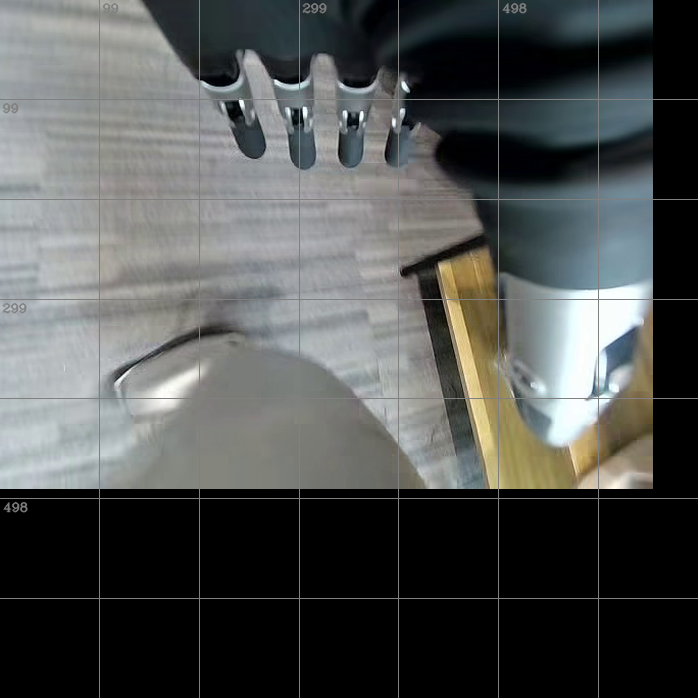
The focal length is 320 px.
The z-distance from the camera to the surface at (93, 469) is 45.1 centimeters.
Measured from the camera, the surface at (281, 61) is 10.7 centimeters away.
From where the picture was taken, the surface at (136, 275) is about 52.6 centimeters away.
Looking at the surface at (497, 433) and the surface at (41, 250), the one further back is the surface at (497, 433).
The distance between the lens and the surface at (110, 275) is 51.4 centimeters.
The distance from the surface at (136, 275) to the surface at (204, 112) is 34.9 centimeters.
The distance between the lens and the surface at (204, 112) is 64.3 centimeters.
